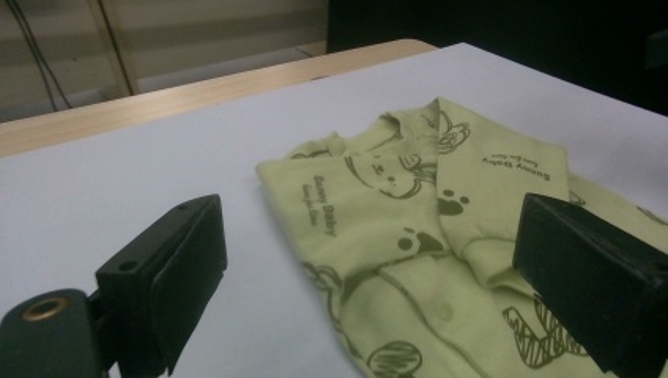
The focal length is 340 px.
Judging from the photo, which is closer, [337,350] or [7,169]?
[337,350]

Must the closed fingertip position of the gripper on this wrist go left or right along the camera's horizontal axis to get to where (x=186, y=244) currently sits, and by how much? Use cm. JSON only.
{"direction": "left", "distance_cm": 4.2}

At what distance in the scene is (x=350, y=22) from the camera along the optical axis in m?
1.275

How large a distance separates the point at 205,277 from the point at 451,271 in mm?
148

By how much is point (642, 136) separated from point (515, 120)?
0.125 meters

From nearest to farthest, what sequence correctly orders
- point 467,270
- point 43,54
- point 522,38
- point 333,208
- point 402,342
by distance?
point 402,342
point 467,270
point 333,208
point 522,38
point 43,54

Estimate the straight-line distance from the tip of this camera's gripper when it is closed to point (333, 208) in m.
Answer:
0.103

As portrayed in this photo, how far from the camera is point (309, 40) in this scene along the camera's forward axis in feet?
5.354

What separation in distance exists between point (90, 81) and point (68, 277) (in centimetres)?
127.1

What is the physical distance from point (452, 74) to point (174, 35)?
1196mm

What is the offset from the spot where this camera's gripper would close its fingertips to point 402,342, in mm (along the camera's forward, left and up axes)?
(44, -22, -64)

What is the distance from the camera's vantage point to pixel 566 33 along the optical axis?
0.756 meters

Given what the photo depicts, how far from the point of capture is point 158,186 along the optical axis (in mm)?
235

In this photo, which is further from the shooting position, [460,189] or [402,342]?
[460,189]

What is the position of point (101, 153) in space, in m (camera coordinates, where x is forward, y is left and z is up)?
(0.257, 0.177, 0.026)

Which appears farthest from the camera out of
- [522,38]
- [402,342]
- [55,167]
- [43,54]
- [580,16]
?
[43,54]

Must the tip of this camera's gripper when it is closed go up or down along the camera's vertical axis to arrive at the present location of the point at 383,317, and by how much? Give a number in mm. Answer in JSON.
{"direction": "down", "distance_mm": 56}

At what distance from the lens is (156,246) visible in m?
0.068

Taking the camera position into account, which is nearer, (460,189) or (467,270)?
(467,270)

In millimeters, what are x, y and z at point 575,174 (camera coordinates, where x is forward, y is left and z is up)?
(282, -201, 12)

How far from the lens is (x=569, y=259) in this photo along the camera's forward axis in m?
0.074

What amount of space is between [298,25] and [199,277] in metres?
1.663

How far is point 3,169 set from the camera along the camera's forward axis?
0.774 feet

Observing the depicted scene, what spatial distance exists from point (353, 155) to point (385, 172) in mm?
27

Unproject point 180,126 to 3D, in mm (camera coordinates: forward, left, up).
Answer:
(292, 132, 53)

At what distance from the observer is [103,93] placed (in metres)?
1.221

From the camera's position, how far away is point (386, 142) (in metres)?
0.291
